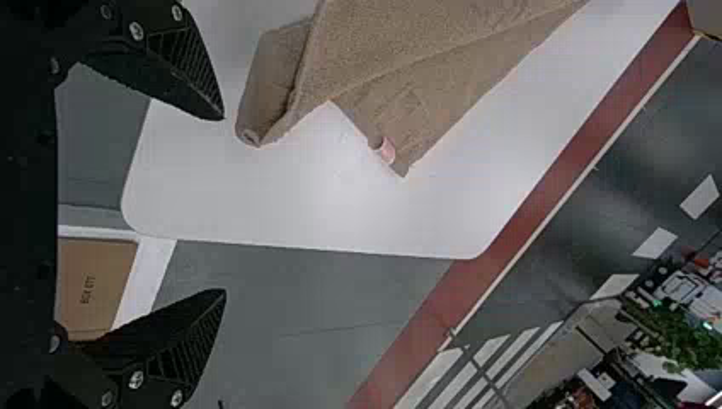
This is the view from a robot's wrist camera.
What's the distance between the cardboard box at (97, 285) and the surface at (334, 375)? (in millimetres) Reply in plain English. Around 1858 mm.
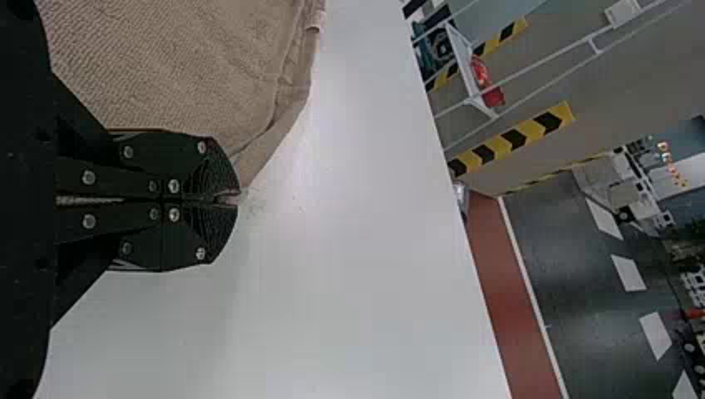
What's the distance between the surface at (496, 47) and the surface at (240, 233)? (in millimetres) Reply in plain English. Around 2344 mm.
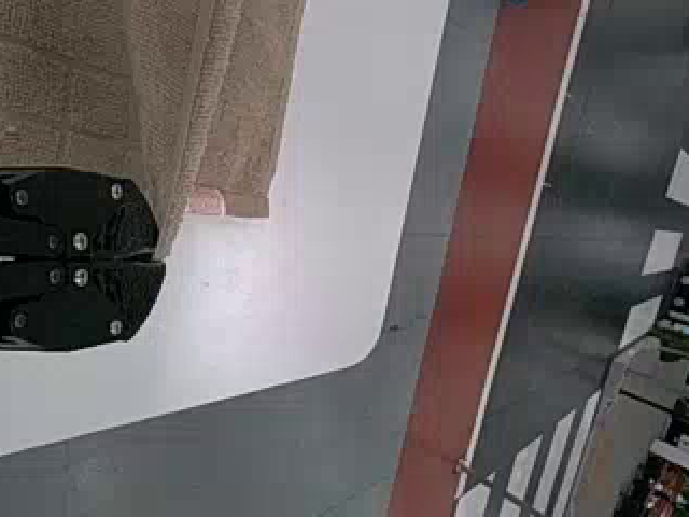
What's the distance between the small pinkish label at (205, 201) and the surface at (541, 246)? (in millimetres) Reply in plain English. Around 3096 mm.
